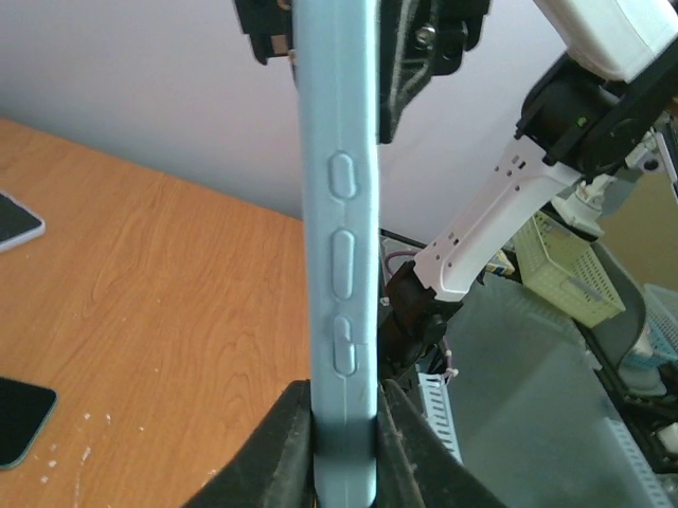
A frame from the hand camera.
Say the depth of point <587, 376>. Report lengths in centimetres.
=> 77.1 centimetres
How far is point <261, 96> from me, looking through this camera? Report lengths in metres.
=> 0.675 metres
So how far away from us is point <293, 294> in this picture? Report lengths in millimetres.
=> 613 millimetres
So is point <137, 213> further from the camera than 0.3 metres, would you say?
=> Yes
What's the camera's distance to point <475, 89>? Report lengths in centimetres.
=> 67.7 centimetres
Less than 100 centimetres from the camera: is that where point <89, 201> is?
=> Yes
